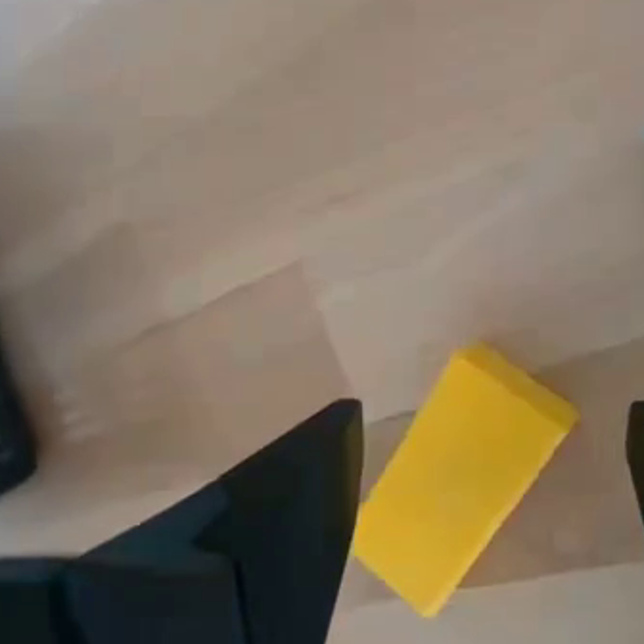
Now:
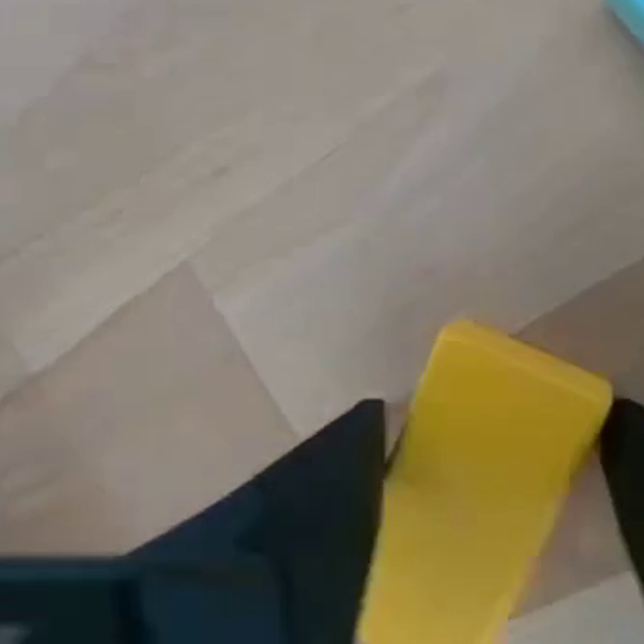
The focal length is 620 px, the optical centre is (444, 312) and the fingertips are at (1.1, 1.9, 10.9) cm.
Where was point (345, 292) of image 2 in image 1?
[412, 310]
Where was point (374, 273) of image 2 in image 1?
[436, 300]
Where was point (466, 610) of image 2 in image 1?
[441, 555]
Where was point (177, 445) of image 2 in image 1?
[264, 395]
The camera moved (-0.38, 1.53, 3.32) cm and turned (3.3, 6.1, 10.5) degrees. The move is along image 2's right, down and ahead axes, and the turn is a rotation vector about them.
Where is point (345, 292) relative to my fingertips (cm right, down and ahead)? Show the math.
In image 1: (412, 310)
Lens distortion: small
Corrected for the turn = (412, 310) rotated by (-3.3, -6.1, -10.5) degrees = (349, 358)
Disparity in y = 358 - 292 = 66 px
Pixels from centre = 358 - 312 = 46 px
Depth = (focal length × move down - pixels from centre × move ahead) / disparity = (620 × 1.53 - 46 × 3.32) / 66 = (948.6 - 152.72) / 66 = 795.88 / 66 = 12.1 cm
Right of the camera = (x - centre x) × depth / focal length = (345 - 444) × 12.1 / 620 = -1.9 cm
Down from the camera = (y - centre y) × depth / focal length = (292 - 312) × 12.1 / 620 = -0.4 cm
From the fingertips = (right, down, depth) - fingertips = (-1.9, -0.4, 12.1) - (1.1, 1.9, 10.9) = (-3.0, -2.3, 1.2) cm
Between the fingers? no
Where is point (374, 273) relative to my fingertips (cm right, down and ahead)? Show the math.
In image 1: (436, 300)
Lens distortion: small
Corrected for the turn = (436, 300) rotated by (-3.3, -6.1, -10.5) degrees = (371, 343)
Disparity in y = 343 - 273 = 70 px
Pixels from centre = 343 - 312 = 31 px
Depth = (focal length × move down - pixels from centre × move ahead) / disparity = (620 × 1.53 - 31 × 3.32) / 70 = (948.6 - 102.92) / 70 = 845.68 / 70 = 12.1 cm
Right of the camera = (x - centre x) × depth / focal length = (374 - 444) × 12.1 / 620 = -1.4 cm
Down from the camera = (y - centre y) × depth / focal length = (273 - 312) × 12.1 / 620 = -0.8 cm
From the fingertips = (right, down, depth) - fingertips = (-1.4, -0.8, 12.1) - (1.1, 1.9, 10.9) = (-2.5, -2.7, 1.2) cm
Between the fingers? no
